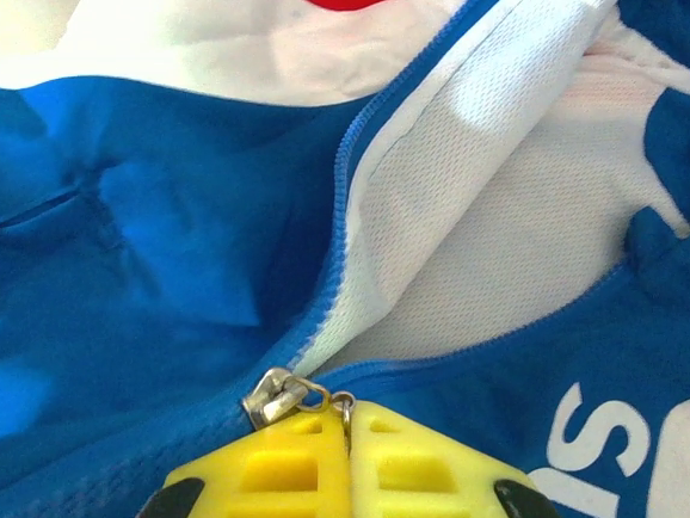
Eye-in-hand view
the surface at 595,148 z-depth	208 millimeters
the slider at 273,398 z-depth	94 millimeters
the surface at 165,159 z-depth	141 millimeters
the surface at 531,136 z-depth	206 millimeters
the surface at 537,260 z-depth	194 millimeters
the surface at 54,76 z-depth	136 millimeters
